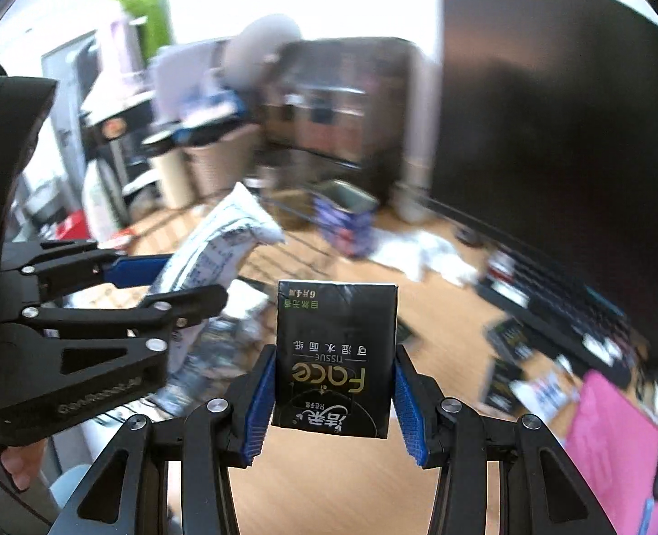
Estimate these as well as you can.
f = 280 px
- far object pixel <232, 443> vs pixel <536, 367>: Pixel <536, 367>
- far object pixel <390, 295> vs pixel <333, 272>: Pixel <333, 272>
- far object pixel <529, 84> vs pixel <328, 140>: Pixel <328, 140>
